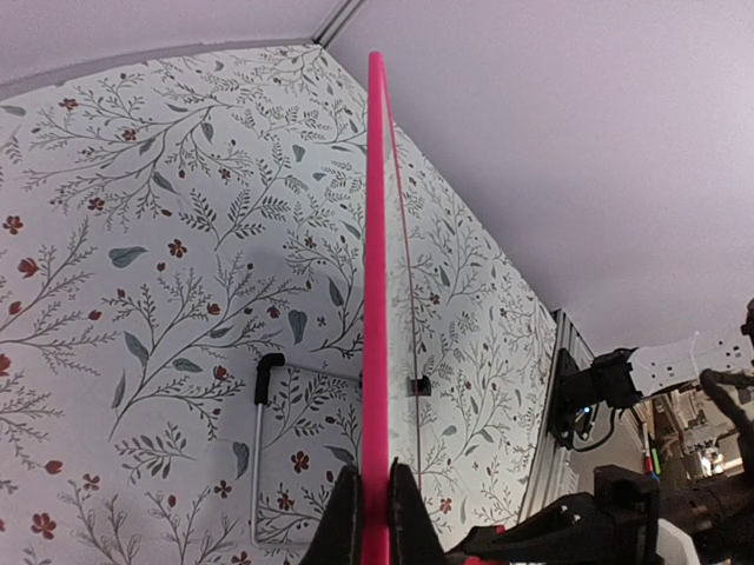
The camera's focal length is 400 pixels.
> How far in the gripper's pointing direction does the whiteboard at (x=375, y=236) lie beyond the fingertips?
~5.3 cm.
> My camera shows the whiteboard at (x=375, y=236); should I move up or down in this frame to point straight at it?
Up.
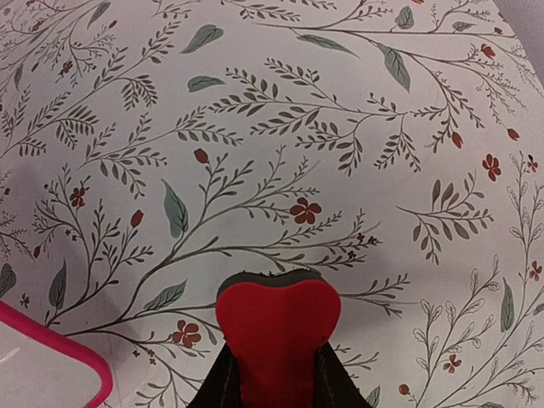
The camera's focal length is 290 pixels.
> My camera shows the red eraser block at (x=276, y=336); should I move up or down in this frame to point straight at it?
Up.
